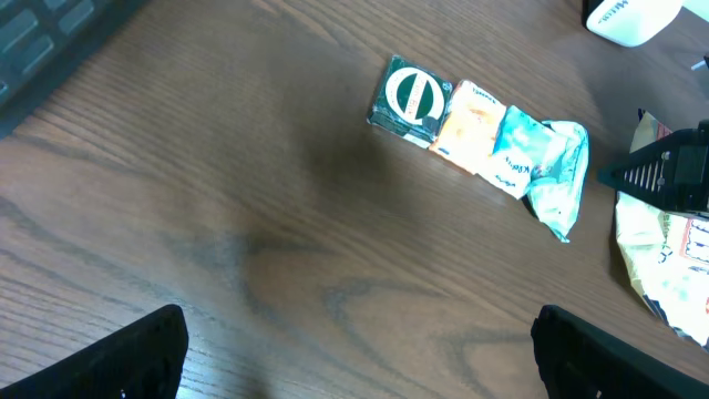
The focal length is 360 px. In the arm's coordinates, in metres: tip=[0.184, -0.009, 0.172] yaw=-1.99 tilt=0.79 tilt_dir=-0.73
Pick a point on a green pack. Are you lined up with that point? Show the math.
Green pack: at (410, 104)
Going straight down, the gripper lands at: (281, 312)
Gap right in the image ≈ 0.095 m
Gap up in the image ≈ 0.172 m
Image right, in the arm's axes = (cos(yaw), sin(yaw)) = (cos(-1.99), sin(-1.99)) = (-0.407, -0.913)
Image up, in the arm's axes = (-sin(yaw), cos(yaw)) = (0.913, -0.407)
Move = gap right × image right + gap up × image up = 0.095 × (-0.407, -0.913) + 0.172 × (0.913, -0.407) = (0.118, -0.157) m
Target = tip + move = (0.184, -0.009) + (0.118, -0.157) = (0.302, -0.166) m
Length of the move = √(0.118² + (-0.157)²) = 0.196 m
Lined up (within 0.02 m)? 0.196 ≥ 0.02, so no
